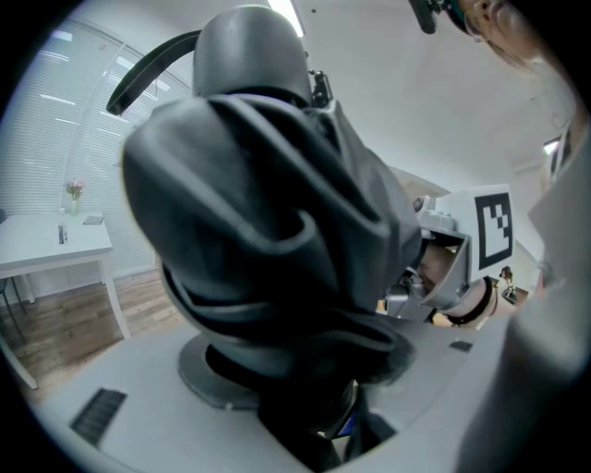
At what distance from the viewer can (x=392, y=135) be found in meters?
1.535

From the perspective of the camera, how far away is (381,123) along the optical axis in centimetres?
153.0

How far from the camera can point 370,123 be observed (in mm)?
1588

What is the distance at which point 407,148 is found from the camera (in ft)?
4.973

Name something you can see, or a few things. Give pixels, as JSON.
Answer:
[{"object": "umbrella", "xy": [267, 231]}]

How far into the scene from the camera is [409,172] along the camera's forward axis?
1.601 meters

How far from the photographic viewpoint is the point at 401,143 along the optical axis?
1.531 metres

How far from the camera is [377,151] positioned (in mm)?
1691
